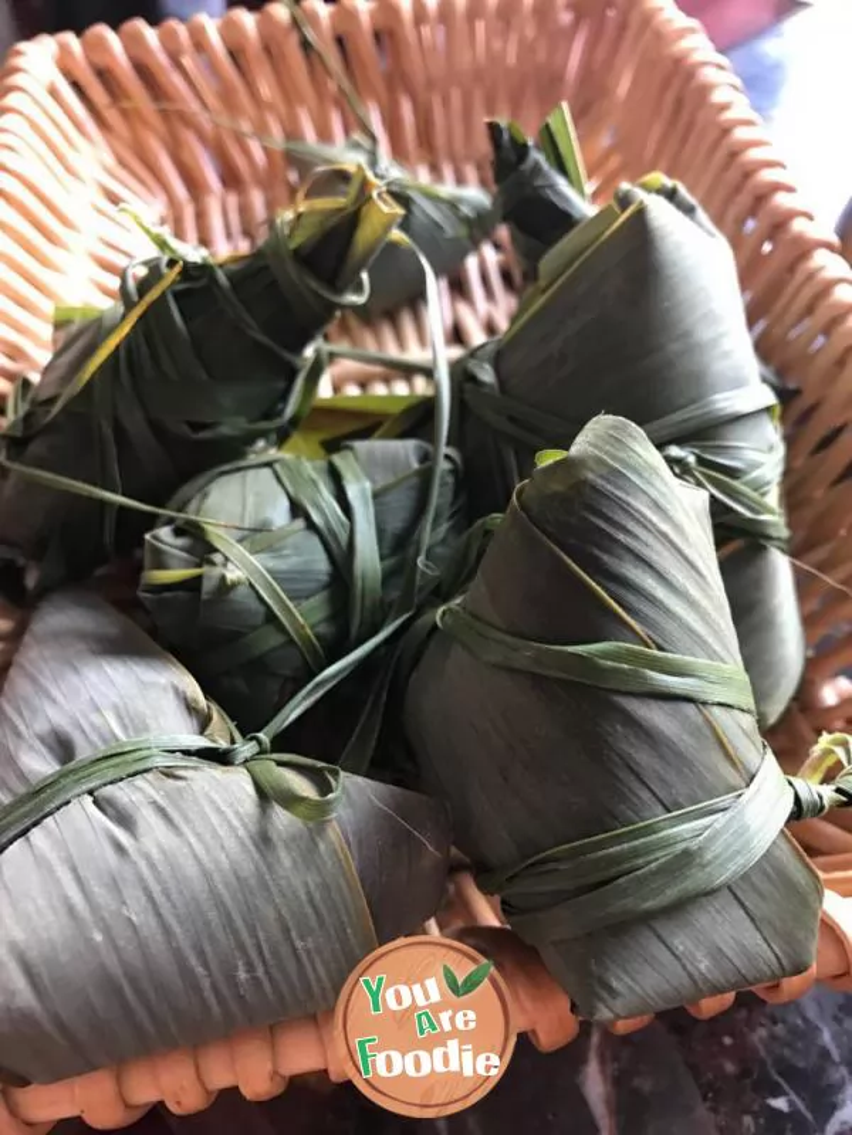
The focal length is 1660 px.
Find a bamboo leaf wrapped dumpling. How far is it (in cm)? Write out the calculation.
Pixel: (612, 741)
Edge pixels: (548, 464), (676, 1000)
Span in pixels = sqrt((676 - 548)**2 + (1000 - 464)**2) = 551 px
Actual span ~ 9.5 cm
Depth = focal length * actual span / span in pixels = 1660 * 9.5 / 551 = 28.6 cm
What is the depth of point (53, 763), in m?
0.304
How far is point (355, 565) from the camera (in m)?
0.334
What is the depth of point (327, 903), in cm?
29.2
